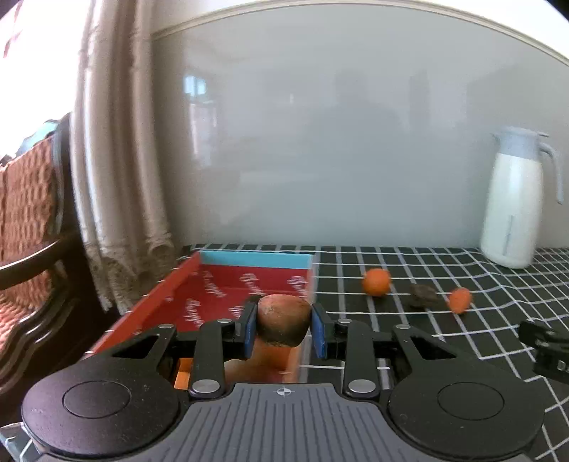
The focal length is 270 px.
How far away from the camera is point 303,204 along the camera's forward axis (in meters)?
0.533

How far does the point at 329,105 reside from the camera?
458mm

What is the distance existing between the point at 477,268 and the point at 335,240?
29.5 centimetres

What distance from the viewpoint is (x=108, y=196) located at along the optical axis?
17.80 inches

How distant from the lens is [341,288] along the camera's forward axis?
14.74 inches

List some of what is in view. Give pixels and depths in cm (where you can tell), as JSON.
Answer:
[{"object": "woven cushion", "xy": [28, 220]}, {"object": "curtain", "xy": [117, 160], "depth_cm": 46.7}, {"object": "red box", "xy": [199, 284], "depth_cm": 36.7}, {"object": "brownish-orange fruit", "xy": [283, 318], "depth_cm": 12.2}]

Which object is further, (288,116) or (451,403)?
(288,116)

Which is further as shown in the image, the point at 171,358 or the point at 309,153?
the point at 309,153

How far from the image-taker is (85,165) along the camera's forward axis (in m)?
0.415

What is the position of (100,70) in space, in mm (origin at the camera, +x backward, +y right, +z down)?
(-352, -378, -359)

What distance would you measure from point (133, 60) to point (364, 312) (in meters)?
0.649

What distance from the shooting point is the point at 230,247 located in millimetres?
535

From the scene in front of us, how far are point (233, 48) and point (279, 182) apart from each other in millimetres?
319

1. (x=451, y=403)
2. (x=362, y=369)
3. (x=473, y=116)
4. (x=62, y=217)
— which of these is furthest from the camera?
(x=62, y=217)

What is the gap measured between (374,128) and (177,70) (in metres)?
0.454

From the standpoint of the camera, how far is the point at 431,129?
434 mm

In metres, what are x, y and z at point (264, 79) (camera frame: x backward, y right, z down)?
(-0.458, -0.042, -0.338)

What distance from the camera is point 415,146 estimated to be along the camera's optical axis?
0.453 m
